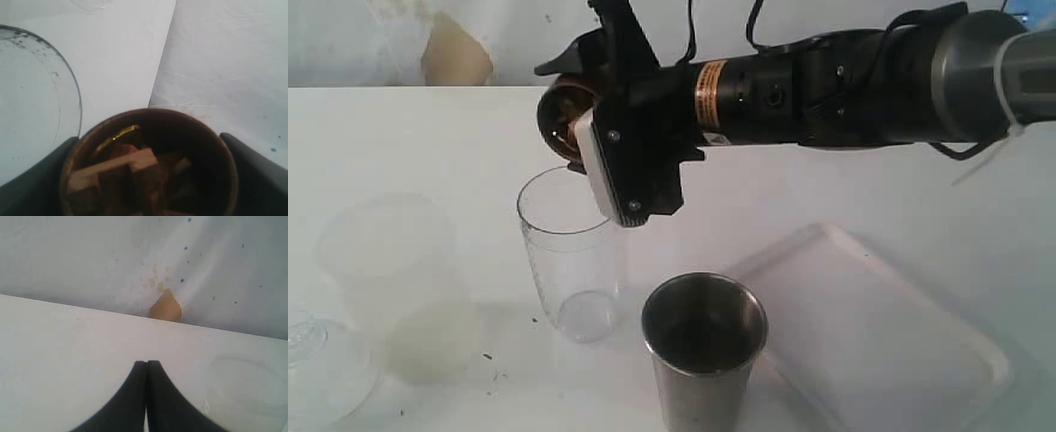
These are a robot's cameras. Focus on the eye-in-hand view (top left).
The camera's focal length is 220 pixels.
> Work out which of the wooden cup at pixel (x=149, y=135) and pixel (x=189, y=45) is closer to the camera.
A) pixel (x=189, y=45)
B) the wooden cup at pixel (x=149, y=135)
B
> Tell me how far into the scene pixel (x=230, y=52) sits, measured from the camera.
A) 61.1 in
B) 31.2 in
B
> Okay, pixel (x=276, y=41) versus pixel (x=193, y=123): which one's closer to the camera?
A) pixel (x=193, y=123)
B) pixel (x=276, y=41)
A
